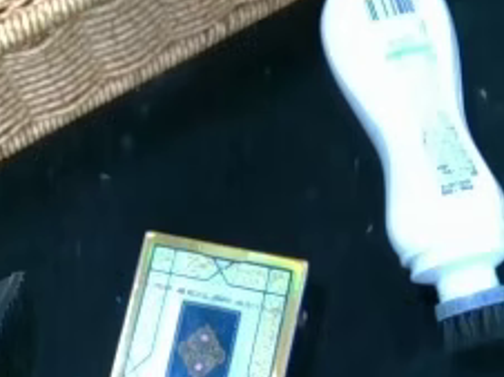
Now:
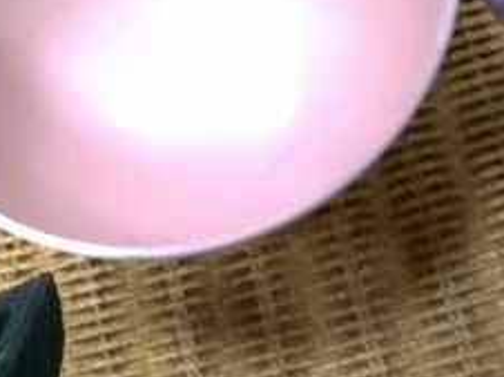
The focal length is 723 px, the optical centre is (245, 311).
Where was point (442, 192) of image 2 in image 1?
out of view
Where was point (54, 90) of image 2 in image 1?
out of view
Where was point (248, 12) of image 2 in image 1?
out of view
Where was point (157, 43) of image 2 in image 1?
out of view
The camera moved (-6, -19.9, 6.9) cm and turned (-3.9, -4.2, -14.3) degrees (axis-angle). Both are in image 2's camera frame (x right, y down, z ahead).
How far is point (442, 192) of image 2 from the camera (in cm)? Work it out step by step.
Match in image 1: out of view, so can't triangulate
Depth ≈ 23.4 cm
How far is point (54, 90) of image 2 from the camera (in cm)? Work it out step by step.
Match in image 1: out of view, so can't triangulate
Depth ≈ 23.3 cm
